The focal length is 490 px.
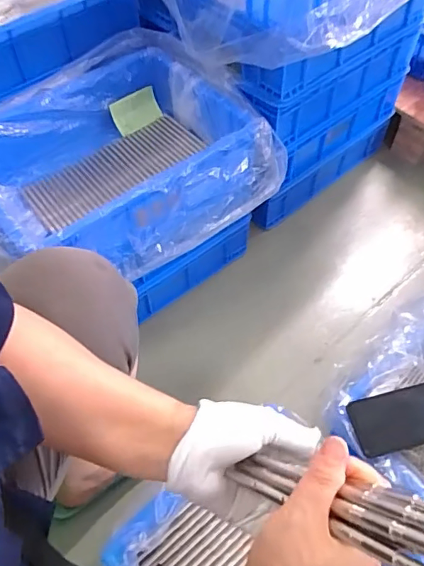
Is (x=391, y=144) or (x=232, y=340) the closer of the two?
(x=232, y=340)

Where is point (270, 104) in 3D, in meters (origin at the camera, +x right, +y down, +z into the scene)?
(0.097, -0.297, 0.803)

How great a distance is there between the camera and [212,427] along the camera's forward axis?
0.349 m

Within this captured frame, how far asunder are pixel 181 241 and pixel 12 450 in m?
0.507

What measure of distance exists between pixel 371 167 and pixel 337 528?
103.5cm

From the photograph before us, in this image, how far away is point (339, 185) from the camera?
1.114 m

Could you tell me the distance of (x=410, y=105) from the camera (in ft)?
3.649

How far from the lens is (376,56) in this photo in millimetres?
894

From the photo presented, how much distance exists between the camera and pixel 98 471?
0.675 m

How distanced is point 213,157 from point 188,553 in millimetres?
550

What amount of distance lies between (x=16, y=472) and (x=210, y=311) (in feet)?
1.833

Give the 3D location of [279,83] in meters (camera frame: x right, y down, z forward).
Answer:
(0.109, -0.321, 0.778)

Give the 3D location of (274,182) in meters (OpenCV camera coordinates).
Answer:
(0.104, -0.169, 0.817)

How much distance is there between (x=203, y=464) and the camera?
1.123ft

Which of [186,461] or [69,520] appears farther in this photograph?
[69,520]

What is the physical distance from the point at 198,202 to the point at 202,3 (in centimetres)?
32.0

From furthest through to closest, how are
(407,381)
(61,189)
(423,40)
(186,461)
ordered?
(423,40)
(61,189)
(407,381)
(186,461)

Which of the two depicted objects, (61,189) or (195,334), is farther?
(195,334)

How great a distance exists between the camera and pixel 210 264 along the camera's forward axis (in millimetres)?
949

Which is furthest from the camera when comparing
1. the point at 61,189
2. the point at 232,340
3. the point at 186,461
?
the point at 232,340

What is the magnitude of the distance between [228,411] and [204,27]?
0.669m

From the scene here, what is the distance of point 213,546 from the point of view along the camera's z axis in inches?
25.23

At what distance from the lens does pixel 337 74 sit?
2.766ft
